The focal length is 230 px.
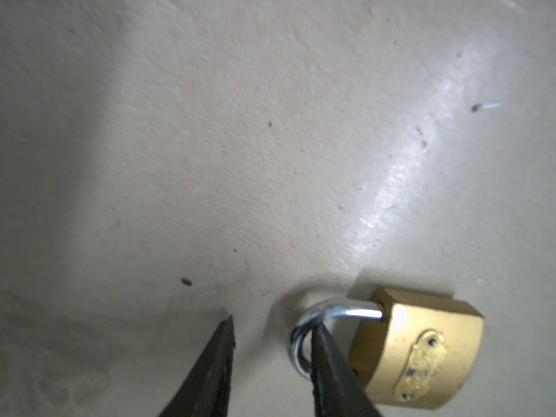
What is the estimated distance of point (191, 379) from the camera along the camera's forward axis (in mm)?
66

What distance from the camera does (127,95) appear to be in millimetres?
70

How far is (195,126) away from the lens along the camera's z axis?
0.243ft

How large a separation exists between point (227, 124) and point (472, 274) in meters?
0.114

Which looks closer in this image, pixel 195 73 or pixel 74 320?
pixel 195 73

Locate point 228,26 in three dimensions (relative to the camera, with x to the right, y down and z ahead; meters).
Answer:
(-0.014, -0.049, 0.066)

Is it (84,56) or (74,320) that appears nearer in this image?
(84,56)

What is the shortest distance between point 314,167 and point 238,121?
0.095 ft

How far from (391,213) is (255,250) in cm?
5.3

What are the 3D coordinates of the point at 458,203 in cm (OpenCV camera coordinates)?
(6.8, -0.2, 8.9)

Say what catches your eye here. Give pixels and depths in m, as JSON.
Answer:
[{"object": "brass padlock", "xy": [418, 346], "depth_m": 0.089}, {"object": "shackle", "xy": [345, 311], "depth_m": 0.088}]

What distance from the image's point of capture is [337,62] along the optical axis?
71 mm

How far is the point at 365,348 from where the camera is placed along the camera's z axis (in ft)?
0.322

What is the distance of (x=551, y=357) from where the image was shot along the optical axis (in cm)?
12.0

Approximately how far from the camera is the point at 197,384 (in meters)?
0.063

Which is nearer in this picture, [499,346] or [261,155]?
[261,155]

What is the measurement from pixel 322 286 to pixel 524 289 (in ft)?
0.295

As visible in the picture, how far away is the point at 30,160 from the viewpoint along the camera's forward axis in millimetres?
74
